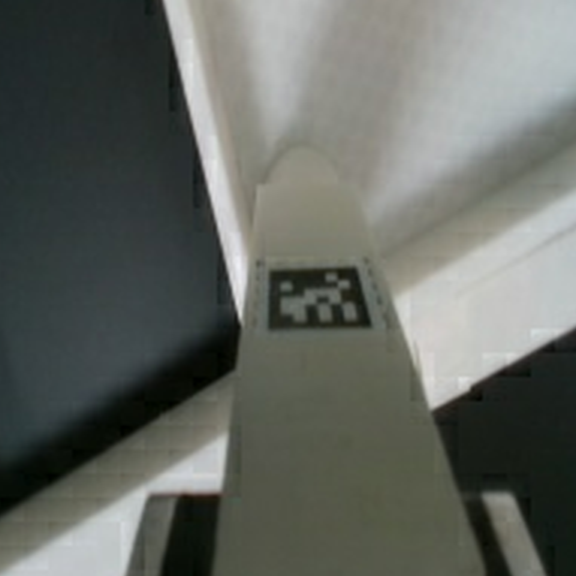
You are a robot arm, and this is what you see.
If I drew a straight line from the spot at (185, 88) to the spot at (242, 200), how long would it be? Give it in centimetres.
My estimate is 3 centimetres.

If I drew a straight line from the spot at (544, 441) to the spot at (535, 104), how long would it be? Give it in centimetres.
My estimate is 8 centimetres.

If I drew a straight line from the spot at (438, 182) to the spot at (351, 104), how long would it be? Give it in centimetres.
My estimate is 4 centimetres.

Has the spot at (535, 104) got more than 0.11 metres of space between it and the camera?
yes

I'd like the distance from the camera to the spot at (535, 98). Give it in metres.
Depth: 0.18 metres.

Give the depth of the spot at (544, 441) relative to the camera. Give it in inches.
It's about 8 inches away.

